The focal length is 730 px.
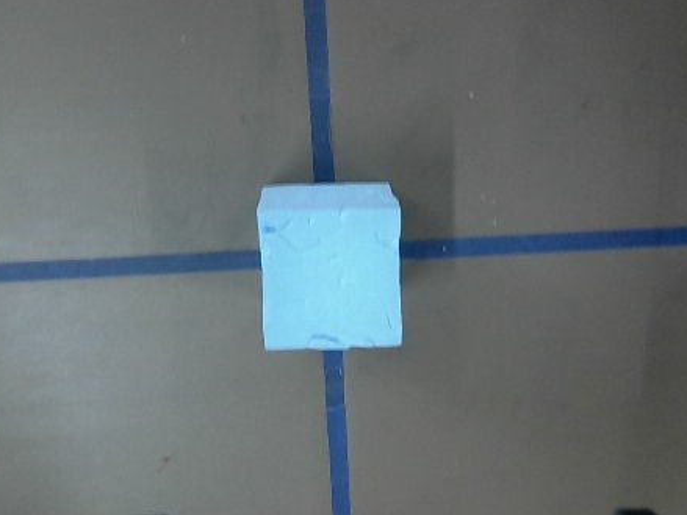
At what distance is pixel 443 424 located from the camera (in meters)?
0.388

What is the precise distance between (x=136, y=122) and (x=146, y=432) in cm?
16.2

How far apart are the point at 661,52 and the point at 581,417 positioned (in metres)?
0.188

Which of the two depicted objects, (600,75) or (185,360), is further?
(185,360)

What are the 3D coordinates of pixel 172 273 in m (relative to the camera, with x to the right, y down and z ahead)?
(-0.085, 0.008, 0.359)

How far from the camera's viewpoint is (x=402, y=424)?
387 mm

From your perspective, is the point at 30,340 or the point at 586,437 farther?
the point at 586,437

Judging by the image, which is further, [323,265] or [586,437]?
[586,437]

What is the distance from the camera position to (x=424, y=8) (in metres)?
0.329

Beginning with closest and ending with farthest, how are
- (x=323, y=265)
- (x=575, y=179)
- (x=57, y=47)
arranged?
1. (x=323, y=265)
2. (x=57, y=47)
3. (x=575, y=179)

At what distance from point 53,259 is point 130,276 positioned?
0.038 meters

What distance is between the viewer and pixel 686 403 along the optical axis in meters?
0.389

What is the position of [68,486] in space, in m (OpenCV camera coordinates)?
(-0.149, 0.124, 0.391)

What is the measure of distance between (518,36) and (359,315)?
0.147 meters

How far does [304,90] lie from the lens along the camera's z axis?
13.27 inches

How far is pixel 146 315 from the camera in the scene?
366 millimetres

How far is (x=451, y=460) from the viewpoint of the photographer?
39.4cm

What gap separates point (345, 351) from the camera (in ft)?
1.230

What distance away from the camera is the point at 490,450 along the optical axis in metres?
0.393

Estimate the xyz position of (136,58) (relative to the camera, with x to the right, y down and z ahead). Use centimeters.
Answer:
(-9.4, -9.0, 33.0)

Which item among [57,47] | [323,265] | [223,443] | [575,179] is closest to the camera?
[323,265]

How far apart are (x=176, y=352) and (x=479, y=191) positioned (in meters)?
0.173

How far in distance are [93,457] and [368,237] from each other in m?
0.206
